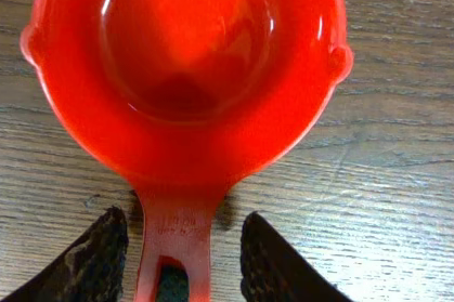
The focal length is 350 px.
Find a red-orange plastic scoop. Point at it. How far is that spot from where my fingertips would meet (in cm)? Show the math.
Where the fingertips would meet: at (187, 232), depth ≈ 9.5 cm
Red-orange plastic scoop: at (185, 49), depth ≈ 9.1 cm
Ahead = object depth - fingertip depth = 9.1 - 9.5 = -0.4 cm
Right of the fingertips ≈ 0.0 cm
Down from the fingertips ≈ -4.9 cm
Straight-line distance = sqrt(ahead^2 + right^2 + down^2) = sqrt((-0.4)^2 + 0.0^2 + (-4.9)^2) = 4.9 cm
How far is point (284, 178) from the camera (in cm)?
10.4
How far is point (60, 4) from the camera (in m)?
0.07
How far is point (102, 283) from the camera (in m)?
0.08
